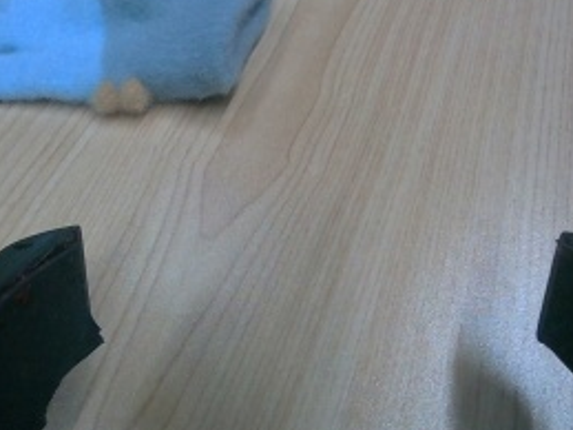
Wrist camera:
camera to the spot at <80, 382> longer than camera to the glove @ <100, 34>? no
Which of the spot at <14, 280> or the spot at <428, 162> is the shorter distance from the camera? the spot at <14, 280>
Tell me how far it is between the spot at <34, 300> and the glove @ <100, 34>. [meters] ~0.121 m
